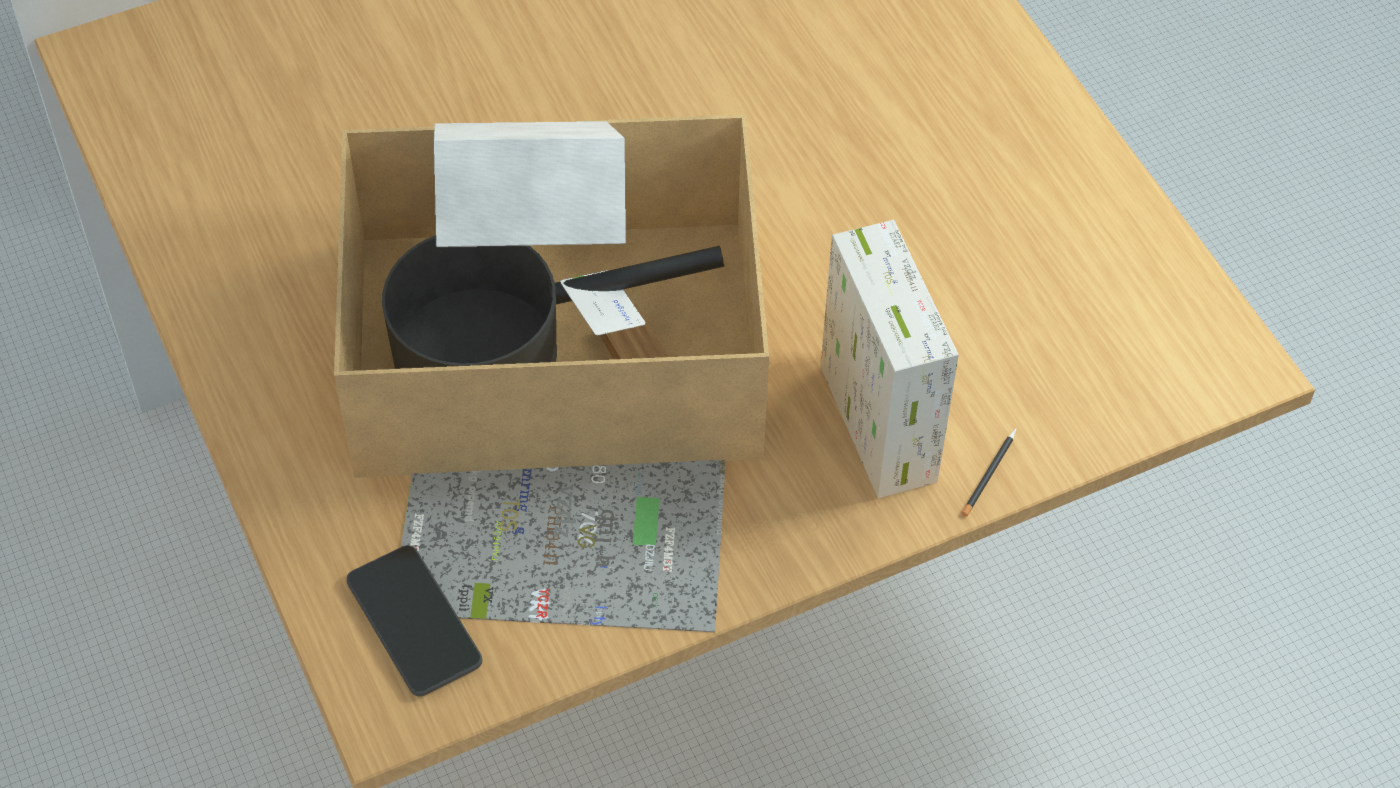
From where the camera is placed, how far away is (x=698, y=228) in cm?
250.1

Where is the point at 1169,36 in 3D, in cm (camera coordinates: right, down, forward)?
(72.4, -55.1, 366.8)

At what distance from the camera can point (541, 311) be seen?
7.942 feet

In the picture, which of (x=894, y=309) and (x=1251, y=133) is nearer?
(x=894, y=309)

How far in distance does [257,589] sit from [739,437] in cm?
101.0

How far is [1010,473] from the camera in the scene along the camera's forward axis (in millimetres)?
2330

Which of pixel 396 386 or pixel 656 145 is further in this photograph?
pixel 656 145

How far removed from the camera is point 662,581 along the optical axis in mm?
2252

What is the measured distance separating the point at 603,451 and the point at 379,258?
35.1 centimetres

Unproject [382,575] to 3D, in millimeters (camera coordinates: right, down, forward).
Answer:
(-299, 171, 2243)

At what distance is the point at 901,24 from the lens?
2680 mm

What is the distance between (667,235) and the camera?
8.187ft

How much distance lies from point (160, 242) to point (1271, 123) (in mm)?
1800

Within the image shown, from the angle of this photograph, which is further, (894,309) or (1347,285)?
(1347,285)

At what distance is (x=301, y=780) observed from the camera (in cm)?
292.2

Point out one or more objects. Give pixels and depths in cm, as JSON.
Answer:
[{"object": "pen", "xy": [988, 474], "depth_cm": 232.0}, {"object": "box", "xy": [529, 184], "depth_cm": 213.9}]

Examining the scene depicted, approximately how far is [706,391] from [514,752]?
87.1cm

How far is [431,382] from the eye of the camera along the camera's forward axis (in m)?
2.199
